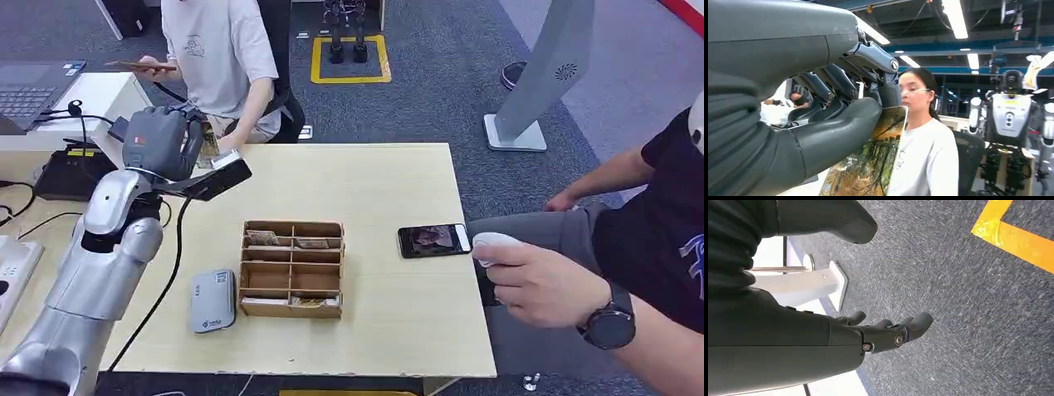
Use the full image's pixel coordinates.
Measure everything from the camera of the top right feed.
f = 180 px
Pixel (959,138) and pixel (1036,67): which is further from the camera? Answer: pixel (1036,67)
